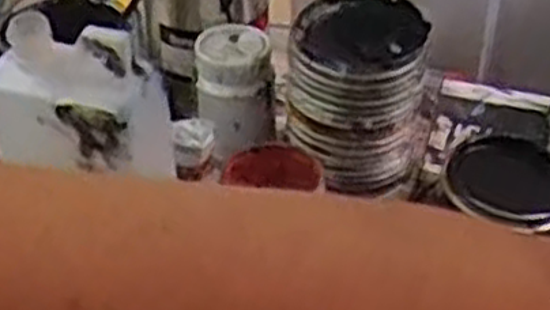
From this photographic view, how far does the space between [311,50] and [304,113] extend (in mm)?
50

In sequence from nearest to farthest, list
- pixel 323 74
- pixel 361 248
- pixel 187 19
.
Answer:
pixel 361 248
pixel 323 74
pixel 187 19

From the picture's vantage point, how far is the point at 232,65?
75.8cm

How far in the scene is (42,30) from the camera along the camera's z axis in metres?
0.570

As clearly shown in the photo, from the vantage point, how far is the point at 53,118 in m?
0.563

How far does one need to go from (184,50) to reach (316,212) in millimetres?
596

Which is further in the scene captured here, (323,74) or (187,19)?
(187,19)

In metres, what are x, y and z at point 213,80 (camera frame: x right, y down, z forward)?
(-0.049, -0.059, 0.766)

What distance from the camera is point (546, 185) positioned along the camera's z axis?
2.495ft

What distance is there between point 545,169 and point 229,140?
25.9 cm

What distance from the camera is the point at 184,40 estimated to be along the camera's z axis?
2.682 ft

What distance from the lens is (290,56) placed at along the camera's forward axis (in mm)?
722

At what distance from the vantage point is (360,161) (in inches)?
29.63

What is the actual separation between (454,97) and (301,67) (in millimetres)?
243

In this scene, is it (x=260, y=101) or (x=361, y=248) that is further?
(x=260, y=101)

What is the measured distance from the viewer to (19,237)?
178mm

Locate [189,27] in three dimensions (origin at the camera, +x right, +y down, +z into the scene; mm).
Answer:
(-70, -105, 807)

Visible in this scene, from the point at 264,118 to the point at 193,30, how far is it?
0.097 metres

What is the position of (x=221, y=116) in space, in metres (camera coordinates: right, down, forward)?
(-0.044, -0.031, 0.786)

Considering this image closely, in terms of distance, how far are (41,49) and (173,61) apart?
0.273 metres

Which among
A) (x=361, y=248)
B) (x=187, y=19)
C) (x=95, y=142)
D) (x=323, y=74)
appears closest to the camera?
(x=361, y=248)

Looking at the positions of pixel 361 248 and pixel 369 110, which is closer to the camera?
pixel 361 248

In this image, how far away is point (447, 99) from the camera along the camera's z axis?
2.956ft
